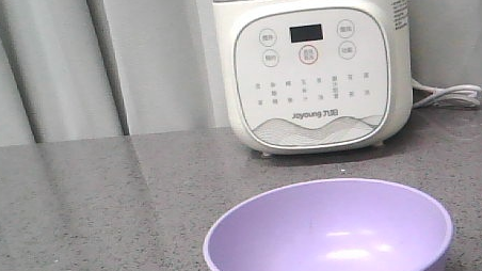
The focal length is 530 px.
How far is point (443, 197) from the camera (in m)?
0.437
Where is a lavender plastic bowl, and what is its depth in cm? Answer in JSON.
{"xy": [341, 236], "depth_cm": 34.0}
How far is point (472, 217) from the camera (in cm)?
40.1
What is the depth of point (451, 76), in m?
0.683
